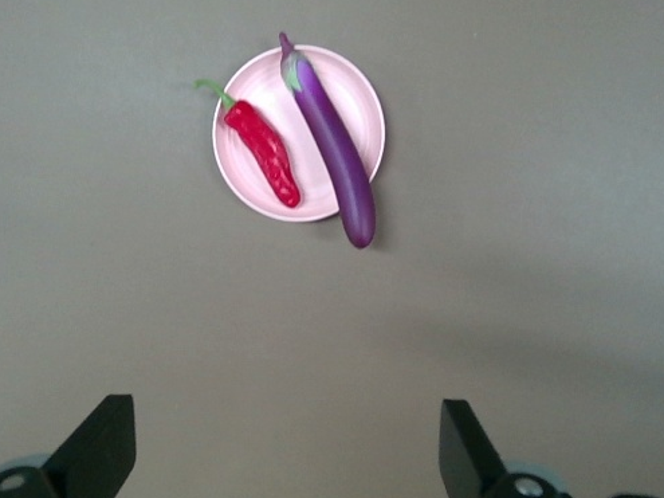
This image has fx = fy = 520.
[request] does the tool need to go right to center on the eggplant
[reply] yes
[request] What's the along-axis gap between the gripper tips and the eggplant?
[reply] approx. 16.0 inches
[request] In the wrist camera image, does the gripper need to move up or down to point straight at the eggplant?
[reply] up
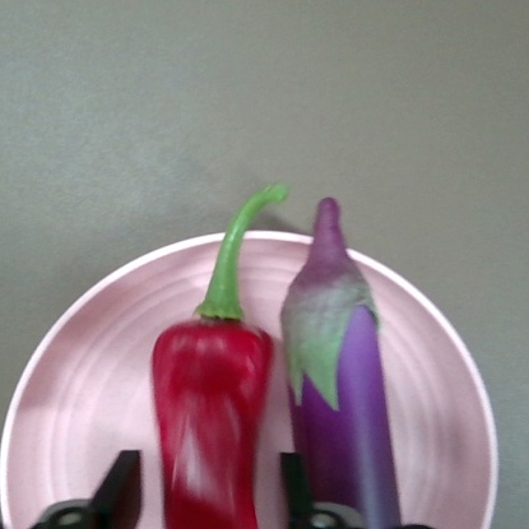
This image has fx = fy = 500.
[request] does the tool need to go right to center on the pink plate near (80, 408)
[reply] no
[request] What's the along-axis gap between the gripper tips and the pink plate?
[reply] approx. 1.6 inches
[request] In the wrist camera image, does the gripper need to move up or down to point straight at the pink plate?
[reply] up
